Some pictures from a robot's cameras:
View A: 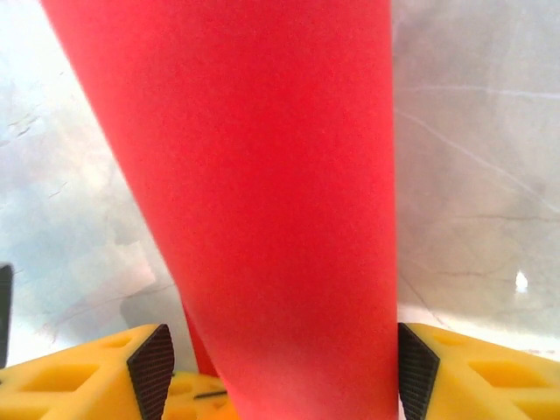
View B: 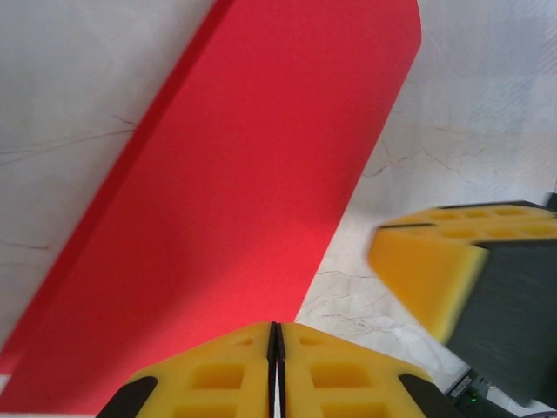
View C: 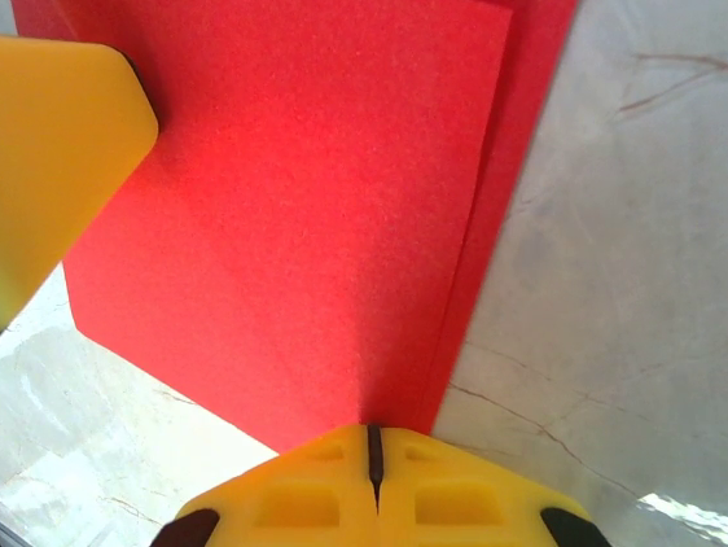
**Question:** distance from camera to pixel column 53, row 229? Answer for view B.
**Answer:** Pixel column 53, row 229 sits about 88 mm away.

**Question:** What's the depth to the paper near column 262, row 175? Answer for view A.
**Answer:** The camera is 60 mm from the paper near column 262, row 175.

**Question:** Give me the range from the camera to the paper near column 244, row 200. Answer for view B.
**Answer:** Looks like 124 mm.

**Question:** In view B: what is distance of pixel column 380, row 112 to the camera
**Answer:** Its depth is about 166 mm.

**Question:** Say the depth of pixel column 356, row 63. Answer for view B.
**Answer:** Close to 147 mm.

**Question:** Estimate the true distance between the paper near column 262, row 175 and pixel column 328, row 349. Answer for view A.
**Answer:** The distance is about 45 mm.

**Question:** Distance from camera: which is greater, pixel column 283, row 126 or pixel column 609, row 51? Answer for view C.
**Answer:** Pixel column 283, row 126.

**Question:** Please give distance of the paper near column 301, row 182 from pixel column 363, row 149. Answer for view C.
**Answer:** Roughly 12 mm.

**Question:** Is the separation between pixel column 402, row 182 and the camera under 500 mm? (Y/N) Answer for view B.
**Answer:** Y

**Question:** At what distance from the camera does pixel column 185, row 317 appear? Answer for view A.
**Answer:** That's 144 mm.

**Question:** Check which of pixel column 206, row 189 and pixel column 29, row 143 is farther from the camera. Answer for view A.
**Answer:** Pixel column 29, row 143 is farther.

